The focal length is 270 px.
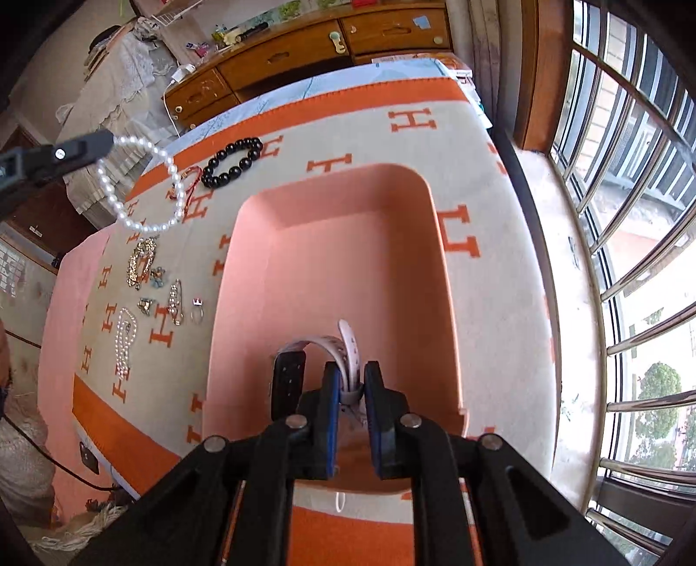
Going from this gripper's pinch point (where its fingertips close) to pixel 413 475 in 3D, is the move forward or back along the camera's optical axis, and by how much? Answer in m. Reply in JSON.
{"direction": "back", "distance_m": 0.066}

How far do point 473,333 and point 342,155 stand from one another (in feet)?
0.652

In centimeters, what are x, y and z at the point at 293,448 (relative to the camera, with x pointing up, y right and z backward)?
(-4.6, -1.7, -7.2)

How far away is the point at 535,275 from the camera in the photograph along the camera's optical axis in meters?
0.144

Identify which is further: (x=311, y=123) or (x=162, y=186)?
(x=162, y=186)

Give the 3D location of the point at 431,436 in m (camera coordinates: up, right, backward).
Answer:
(-0.041, 0.025, -0.071)

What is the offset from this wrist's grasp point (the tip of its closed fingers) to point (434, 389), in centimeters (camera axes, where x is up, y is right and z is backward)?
(-1.2, 4.6, -0.5)

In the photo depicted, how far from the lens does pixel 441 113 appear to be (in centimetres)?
22.1

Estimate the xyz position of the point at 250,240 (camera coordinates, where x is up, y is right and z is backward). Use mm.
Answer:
(43, -72, -180)

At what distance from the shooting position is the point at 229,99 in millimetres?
786

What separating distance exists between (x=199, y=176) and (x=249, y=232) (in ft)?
0.745

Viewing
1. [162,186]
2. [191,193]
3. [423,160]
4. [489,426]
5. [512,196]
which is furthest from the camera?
[162,186]

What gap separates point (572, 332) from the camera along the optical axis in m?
0.405

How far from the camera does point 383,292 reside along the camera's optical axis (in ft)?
0.554

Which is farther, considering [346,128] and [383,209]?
[346,128]

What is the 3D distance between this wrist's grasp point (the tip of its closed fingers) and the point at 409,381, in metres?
0.037

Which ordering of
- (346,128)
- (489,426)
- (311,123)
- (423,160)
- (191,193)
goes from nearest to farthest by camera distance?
(489,426), (423,160), (346,128), (311,123), (191,193)

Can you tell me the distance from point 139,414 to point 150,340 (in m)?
0.083

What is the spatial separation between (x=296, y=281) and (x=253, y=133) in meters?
0.270

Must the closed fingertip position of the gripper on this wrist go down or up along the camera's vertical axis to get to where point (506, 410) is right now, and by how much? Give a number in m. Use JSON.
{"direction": "down", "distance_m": 0.026}

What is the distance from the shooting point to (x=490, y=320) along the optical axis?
0.473 ft

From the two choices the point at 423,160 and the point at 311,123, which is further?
the point at 311,123

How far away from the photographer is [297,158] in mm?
250

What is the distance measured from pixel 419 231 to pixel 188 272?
0.224 m

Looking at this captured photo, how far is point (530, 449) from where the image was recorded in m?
0.109

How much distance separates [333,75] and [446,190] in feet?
1.113

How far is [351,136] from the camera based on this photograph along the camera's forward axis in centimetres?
23.9
